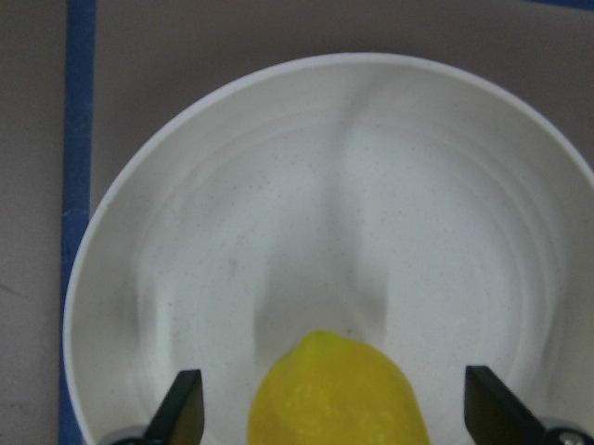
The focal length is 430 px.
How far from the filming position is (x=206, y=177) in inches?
6.49

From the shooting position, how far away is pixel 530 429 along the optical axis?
109 mm

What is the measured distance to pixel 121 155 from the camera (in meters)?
0.167

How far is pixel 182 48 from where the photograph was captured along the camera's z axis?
0.161 metres

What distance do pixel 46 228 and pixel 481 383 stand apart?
6.55 inches

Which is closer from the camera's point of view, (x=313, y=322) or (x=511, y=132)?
(x=511, y=132)

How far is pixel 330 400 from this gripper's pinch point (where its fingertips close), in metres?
0.016

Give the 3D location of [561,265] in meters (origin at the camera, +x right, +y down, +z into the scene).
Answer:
(0.102, 0.017, 0.168)

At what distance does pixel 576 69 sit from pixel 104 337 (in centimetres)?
21.1

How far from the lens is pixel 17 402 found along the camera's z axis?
0.181m

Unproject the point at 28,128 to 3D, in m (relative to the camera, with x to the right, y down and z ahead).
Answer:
(-0.103, -0.036, 0.163)

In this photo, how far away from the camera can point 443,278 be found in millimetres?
177

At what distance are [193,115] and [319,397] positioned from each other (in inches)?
4.21

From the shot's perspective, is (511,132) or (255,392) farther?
(255,392)

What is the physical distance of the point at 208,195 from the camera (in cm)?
16.7

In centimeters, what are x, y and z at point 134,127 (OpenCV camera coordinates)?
(-6.3, -3.6, 16.5)

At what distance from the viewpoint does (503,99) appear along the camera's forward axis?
0.504 ft

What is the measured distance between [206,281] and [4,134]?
9.5 cm

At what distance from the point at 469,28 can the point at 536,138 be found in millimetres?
50

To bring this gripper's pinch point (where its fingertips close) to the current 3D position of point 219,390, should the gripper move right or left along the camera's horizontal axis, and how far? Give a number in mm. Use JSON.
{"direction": "left", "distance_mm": 45}

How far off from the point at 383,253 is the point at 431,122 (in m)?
0.054

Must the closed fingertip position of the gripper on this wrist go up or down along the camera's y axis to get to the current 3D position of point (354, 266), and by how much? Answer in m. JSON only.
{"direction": "up", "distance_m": 0.040}

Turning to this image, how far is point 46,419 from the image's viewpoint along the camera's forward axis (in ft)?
0.602

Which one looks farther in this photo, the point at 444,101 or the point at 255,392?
the point at 255,392

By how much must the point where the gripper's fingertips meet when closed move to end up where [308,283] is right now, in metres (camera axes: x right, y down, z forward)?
(-0.008, -0.033, 0.016)
